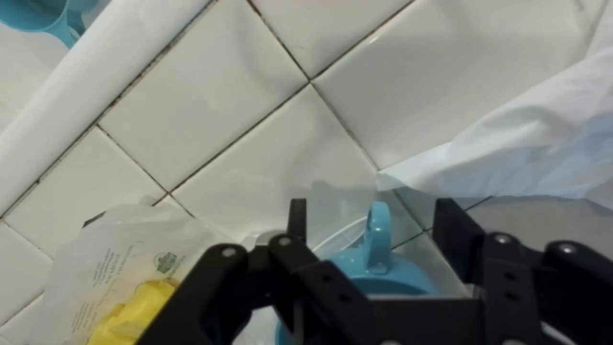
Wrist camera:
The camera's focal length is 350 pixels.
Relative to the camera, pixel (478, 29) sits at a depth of 6.2in.
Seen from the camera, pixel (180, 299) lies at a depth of 3.7in.
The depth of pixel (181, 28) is 6.8in.
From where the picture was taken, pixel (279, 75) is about 7.0in away.
